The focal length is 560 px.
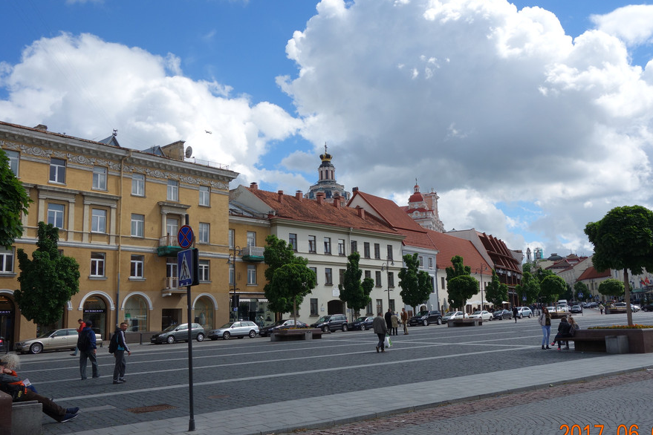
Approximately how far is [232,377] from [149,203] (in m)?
29.3

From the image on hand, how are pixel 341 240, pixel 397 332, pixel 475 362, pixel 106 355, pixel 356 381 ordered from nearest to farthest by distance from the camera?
pixel 356 381 → pixel 475 362 → pixel 106 355 → pixel 397 332 → pixel 341 240

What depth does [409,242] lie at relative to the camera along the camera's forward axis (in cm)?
6910

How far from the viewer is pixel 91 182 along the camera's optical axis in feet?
128

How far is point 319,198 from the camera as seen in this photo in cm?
6335

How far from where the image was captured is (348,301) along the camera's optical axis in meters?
53.7

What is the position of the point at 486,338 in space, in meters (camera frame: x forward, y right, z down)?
(28.73, 8.34, 6.35)

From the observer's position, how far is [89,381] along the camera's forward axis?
15.6 metres

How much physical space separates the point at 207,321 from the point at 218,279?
3437 mm

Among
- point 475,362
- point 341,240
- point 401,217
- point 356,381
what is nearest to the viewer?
point 356,381

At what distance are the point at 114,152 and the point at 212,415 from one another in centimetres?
3402

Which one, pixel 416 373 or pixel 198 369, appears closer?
pixel 416 373

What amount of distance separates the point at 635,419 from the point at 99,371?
51.7 ft

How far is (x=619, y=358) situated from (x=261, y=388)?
11.0m

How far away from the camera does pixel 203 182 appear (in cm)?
4597

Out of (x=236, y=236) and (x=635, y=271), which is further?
(x=236, y=236)

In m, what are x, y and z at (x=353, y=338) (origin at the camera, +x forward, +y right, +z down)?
(34.78, 1.73, 7.59)

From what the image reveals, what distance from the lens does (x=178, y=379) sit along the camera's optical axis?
15121 millimetres

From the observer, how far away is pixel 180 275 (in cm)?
925

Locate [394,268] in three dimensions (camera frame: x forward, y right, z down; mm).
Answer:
(63663, 7852, 5855)

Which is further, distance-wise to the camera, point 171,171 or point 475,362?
point 171,171

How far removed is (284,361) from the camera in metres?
19.9

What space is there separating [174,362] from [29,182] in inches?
844
